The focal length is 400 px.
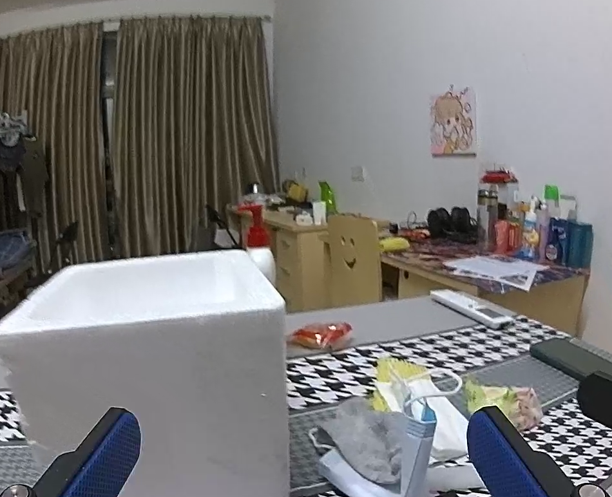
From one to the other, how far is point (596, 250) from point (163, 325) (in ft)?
4.421

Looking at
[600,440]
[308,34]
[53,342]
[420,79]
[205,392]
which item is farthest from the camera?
[308,34]

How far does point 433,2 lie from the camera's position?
1.625 metres

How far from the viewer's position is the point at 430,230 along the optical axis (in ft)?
5.158

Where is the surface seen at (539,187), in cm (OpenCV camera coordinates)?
(85.4, -24.6, 127.0)

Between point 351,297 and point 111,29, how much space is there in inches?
145.81

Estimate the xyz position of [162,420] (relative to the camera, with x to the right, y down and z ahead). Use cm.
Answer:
(-8.4, 9.9, 20.4)

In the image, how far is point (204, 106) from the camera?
371.6 centimetres

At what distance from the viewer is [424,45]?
5.777ft

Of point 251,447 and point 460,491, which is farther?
point 460,491

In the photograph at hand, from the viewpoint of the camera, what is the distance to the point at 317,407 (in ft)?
1.282

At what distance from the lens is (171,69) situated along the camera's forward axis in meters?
3.515

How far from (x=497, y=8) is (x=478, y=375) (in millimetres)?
1554

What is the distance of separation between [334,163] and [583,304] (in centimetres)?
204.2

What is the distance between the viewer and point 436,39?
5.495 feet

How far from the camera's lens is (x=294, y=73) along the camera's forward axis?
3.401 metres

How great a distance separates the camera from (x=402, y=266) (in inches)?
45.43

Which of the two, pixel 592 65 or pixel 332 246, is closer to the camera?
pixel 592 65

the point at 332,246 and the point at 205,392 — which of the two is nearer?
the point at 205,392

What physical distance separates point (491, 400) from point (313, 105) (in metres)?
3.077

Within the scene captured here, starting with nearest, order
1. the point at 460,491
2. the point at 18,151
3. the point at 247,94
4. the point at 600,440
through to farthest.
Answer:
the point at 460,491 < the point at 600,440 < the point at 18,151 < the point at 247,94

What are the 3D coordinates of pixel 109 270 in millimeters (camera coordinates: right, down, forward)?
(-178, 17, 330)

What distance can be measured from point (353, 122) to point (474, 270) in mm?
1762
